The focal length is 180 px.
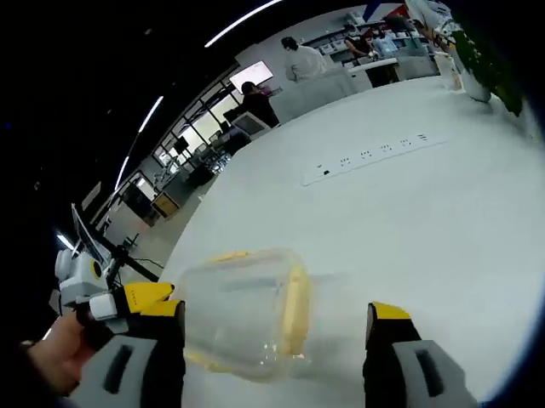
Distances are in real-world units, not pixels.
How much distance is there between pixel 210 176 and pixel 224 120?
1915mm

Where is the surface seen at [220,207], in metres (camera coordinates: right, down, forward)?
(-0.157, -0.031, 0.505)

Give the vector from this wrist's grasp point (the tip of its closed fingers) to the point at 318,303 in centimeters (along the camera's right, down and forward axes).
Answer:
(3.4, 3.3, 3.9)

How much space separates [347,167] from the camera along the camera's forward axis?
29.1cm

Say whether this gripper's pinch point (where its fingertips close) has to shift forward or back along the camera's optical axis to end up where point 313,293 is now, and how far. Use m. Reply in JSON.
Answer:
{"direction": "forward", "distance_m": 0.050}

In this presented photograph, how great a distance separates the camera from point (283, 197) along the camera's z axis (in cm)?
34.2

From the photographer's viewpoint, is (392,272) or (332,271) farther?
(332,271)

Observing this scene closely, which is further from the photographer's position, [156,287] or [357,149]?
[357,149]

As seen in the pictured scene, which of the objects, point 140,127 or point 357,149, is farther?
point 140,127

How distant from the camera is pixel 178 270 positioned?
400mm

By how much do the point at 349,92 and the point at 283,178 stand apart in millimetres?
654

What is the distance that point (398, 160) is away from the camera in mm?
228

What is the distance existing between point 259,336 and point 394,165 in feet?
0.995

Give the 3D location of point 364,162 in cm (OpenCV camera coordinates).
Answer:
(15.7, -9.7, 27.2)

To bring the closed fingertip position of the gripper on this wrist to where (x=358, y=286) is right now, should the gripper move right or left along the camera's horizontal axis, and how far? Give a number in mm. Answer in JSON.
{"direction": "right", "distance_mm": 71}

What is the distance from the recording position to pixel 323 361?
120mm

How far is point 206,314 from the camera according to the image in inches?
9.33

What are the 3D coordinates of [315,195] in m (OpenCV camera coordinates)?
(0.068, -0.037, 0.290)

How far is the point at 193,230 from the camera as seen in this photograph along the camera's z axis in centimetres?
51.2

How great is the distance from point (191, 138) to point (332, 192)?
6.102m

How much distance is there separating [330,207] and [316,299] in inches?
5.27

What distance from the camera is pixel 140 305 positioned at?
0.121m

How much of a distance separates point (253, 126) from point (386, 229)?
2.030 m

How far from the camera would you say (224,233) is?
382 millimetres

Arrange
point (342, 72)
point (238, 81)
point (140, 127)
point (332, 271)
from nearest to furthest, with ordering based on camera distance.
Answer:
point (332, 271) < point (342, 72) < point (238, 81) < point (140, 127)

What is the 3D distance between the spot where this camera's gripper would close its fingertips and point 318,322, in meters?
0.062

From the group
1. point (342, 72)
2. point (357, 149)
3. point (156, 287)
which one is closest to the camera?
point (156, 287)
